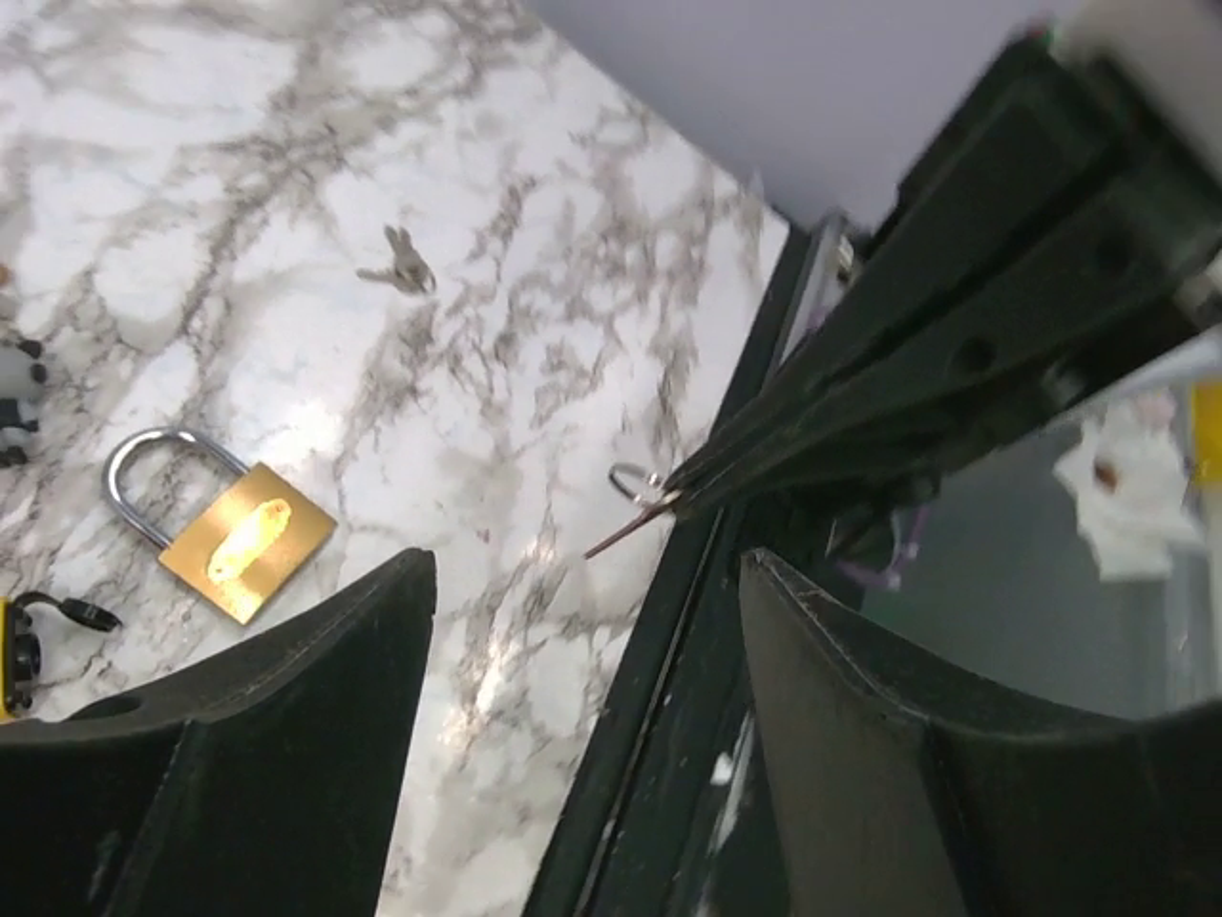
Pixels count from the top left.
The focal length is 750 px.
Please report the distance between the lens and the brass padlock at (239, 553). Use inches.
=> Looks like 13.9 inches.
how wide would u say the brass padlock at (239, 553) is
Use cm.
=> Something like 6.1 centimetres.
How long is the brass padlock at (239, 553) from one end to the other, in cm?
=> I make the brass padlock at (239, 553) about 9.9 centimetres.
